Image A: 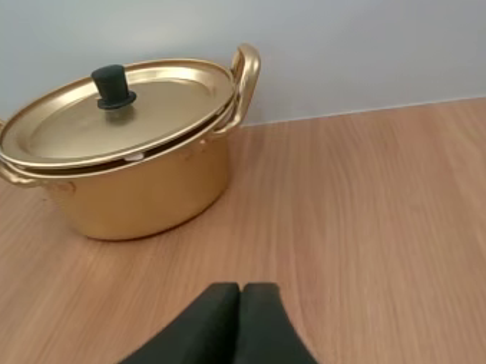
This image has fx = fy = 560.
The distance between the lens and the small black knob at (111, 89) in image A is 39.7 cm.
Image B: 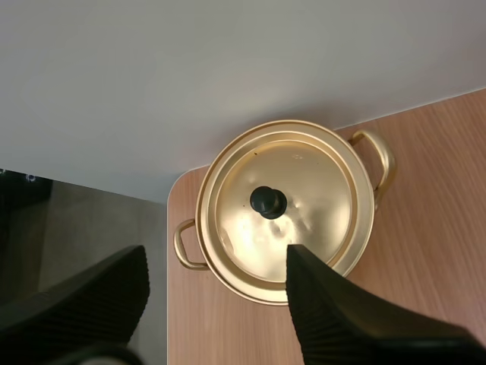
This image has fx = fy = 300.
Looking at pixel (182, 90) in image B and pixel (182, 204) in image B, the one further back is pixel (182, 204) in image B.
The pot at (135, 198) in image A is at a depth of 37.0 cm.
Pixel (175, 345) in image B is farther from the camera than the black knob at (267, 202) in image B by 12.2 cm.
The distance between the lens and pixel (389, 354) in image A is 26.6 cm.
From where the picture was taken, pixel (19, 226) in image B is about 201.1 cm away.
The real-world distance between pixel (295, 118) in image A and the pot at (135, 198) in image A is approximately 18.8 cm.
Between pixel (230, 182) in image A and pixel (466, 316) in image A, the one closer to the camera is pixel (466, 316) in image A.
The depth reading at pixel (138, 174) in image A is 35.9 cm.
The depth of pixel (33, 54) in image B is 19.5 cm.
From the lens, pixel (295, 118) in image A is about 50.1 cm away.
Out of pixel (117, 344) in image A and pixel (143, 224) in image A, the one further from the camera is pixel (143, 224) in image A.
